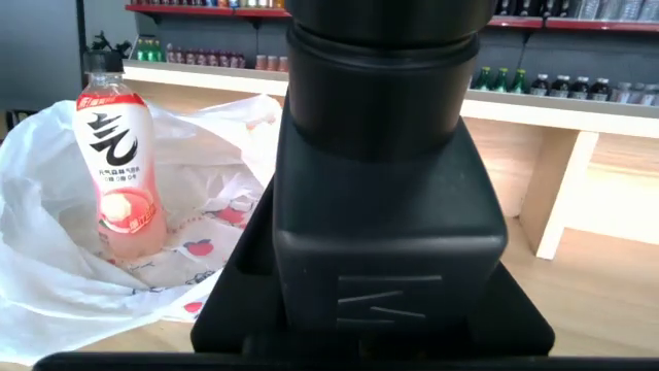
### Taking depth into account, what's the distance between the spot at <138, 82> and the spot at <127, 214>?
Approximately 39.0 centimeters

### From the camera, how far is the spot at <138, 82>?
Approximately 63.4 centimeters

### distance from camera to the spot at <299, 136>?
Approximately 6.8 centimeters

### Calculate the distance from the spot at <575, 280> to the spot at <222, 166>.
Approximately 49.2 centimeters

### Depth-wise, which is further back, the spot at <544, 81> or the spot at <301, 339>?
The spot at <544, 81>

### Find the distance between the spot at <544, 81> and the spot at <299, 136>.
Approximately 180.8 centimeters

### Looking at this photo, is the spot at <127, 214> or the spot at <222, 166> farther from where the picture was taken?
The spot at <222, 166>

